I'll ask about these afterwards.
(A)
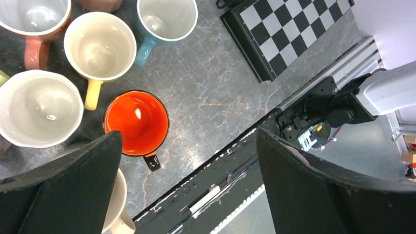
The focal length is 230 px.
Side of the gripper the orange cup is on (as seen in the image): left
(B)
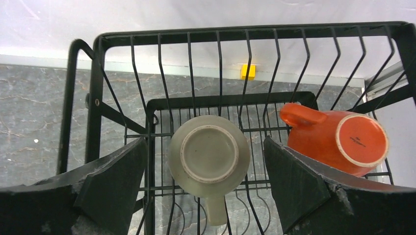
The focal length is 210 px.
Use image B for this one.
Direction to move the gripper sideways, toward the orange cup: right.
